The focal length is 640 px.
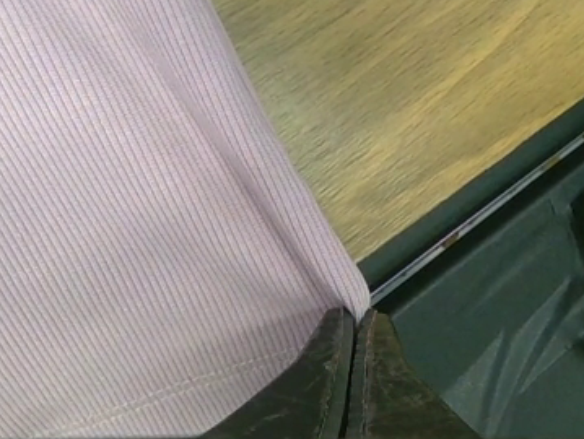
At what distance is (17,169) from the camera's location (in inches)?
6.26

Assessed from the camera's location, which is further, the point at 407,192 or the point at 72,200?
the point at 407,192

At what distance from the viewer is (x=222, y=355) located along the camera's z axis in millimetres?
179

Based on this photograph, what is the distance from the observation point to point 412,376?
98 millimetres

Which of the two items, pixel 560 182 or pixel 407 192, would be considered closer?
pixel 407 192

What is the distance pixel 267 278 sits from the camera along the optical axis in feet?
0.580

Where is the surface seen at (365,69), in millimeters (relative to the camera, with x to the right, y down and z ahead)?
(21, -43, 182)

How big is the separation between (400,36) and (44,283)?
0.380 ft

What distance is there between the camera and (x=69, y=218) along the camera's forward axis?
16.4cm

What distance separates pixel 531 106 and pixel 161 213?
0.403ft

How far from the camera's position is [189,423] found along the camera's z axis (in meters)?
0.181

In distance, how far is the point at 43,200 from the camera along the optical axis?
0.162 meters

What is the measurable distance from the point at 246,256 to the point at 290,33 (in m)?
0.060

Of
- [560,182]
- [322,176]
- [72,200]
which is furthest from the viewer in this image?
[560,182]

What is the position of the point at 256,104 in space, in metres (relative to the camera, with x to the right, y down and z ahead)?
(-0.009, -0.029, 0.169)

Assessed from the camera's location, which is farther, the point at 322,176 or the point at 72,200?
the point at 322,176

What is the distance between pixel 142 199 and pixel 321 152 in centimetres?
5.0

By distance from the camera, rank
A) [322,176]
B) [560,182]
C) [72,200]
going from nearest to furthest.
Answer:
[72,200] < [322,176] < [560,182]

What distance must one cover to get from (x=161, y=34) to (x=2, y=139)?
43mm

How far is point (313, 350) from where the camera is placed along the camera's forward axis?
0.374ft

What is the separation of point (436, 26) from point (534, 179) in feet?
0.226

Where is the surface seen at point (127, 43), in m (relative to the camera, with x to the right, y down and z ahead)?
(-0.038, -0.041, 0.158)

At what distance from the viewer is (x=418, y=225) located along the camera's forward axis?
201 mm
